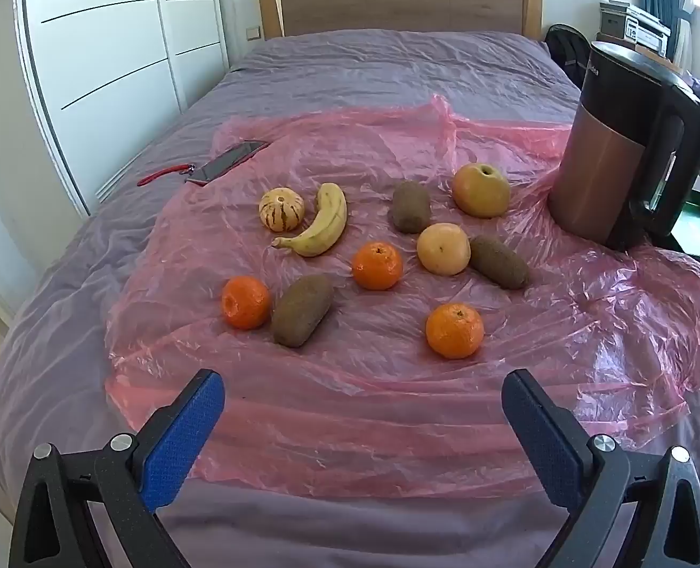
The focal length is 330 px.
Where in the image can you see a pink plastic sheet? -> (360, 398)
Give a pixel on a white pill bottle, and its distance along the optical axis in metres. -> White pill bottle not visible
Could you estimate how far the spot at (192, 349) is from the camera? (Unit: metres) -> 0.247
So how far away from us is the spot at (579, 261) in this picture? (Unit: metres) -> 0.274
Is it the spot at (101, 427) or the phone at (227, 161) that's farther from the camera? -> phone at (227, 161)
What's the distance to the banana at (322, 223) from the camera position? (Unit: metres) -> 0.334
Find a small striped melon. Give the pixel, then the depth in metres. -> (281, 208), 0.349 m
